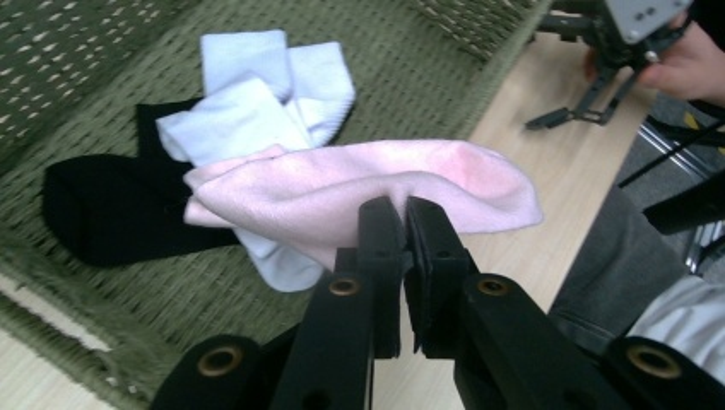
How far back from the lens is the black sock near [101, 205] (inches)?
Approximately 10 in
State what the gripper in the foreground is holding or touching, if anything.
The gripper is holding a soft pink piece of fabric that looks like a sock.
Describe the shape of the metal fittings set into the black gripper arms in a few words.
Round, like rings
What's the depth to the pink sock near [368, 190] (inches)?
Approximately 5 in
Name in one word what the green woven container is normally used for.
Storage
